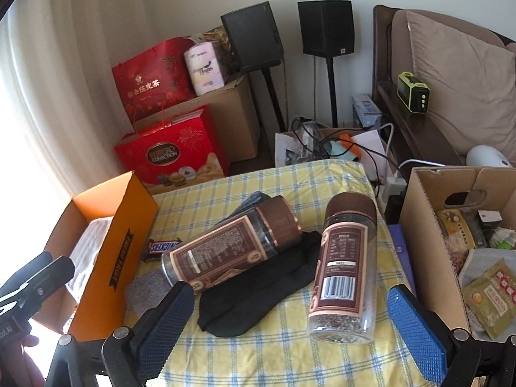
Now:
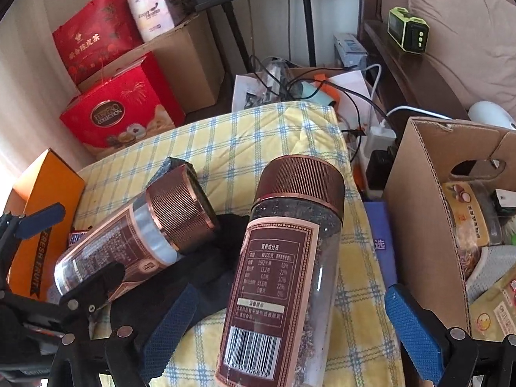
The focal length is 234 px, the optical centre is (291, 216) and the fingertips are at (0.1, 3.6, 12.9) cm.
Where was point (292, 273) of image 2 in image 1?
[357, 247]
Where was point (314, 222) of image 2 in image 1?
[365, 225]
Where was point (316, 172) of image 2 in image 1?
[362, 200]
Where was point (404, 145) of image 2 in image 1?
[410, 188]
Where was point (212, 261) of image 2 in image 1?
[296, 257]
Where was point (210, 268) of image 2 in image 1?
[294, 262]
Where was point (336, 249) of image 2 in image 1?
[375, 246]
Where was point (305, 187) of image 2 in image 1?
[358, 208]
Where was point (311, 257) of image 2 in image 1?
[365, 242]
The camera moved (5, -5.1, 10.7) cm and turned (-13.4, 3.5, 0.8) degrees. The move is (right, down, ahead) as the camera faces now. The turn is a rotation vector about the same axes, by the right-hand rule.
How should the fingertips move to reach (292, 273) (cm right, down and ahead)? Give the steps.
In image 1: (357, 247)
Lens distortion: small
Without the rotation = (357, 247) rotated by (13.4, -3.5, -0.8) degrees = (342, 191)
Parallax in y = 191 - 273 = -82 px
Pixels from centre = 191 - 216 = -25 px
Depth = (focal length * move down - pixels from centre * move ahead) / parallax = (234 * (-5.1) - (-25) * 10.7) / (-82) = (-1193.4 - (-267.5)) / (-82) = -925.9 / (-82) = 11.3 cm
Right of the camera = (x - centre x) * depth / focal length = (292 - 291) * 11.3 / 234 = 0.0 cm
Down from the camera = (y - centre y) * depth / focal length = (273 - 216) * 11.3 / 234 = 2.8 cm
Offset = (right, down, depth) - fingertips = (0.0, 2.8, 11.3) - (0.1, 3.6, 12.9) = (-0.1, -0.8, -1.6) cm
Between the fingers? maybe
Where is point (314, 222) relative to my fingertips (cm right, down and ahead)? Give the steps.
In image 1: (365, 225)
Lens distortion: small
Without the rotation = (365, 225) rotated by (13.4, -3.5, -0.8) degrees = (350, 169)
Parallax in y = 169 - 222 = -53 px
Pixels from centre = 169 - 216 = -47 px
Depth = (focal length * move down - pixels from centre * move ahead) / parallax = (234 * (-5.1) - (-47) * 10.7) / (-53) = (-1193.4 - (-502.9)) / (-53) = -690.5 / (-53) = 13.0 cm
Right of the camera = (x - centre x) * depth / focal length = (314 - 291) * 13.0 / 234 = 1.3 cm
Down from the camera = (y - centre y) * depth / focal length = (222 - 216) * 13.0 / 234 = 0.3 cm
Offset = (right, down, depth) - fingertips = (1.3, 0.3, 13.0) - (0.1, 3.6, 12.9) = (1.2, -3.3, 0.1) cm
Between the fingers? no
